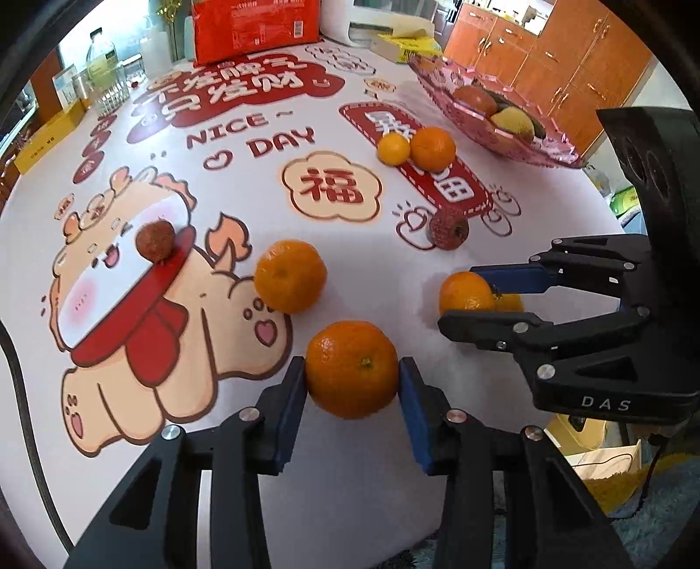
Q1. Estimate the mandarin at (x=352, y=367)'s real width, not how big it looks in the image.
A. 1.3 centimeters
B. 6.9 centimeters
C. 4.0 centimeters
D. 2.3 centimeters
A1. C. 4.0 centimeters

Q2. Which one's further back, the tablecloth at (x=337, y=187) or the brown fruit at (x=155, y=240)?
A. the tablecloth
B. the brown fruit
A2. A. the tablecloth

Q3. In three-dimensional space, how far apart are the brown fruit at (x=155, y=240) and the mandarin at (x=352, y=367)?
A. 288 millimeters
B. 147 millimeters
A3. B. 147 millimeters

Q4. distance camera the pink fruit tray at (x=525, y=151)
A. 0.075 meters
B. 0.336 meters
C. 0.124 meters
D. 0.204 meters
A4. D. 0.204 meters

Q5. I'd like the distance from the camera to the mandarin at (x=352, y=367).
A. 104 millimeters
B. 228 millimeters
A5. A. 104 millimeters

